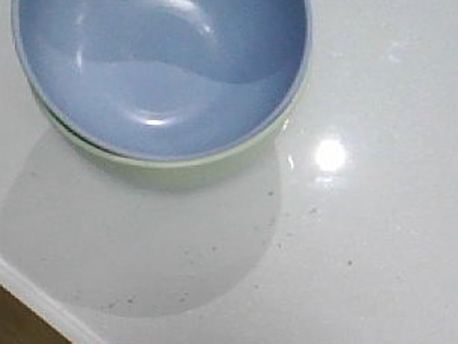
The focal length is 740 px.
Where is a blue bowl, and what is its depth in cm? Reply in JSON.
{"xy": [161, 11], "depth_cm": 39.1}
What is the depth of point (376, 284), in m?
0.351
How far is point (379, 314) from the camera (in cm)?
34.4
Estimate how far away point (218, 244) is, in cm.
36.2
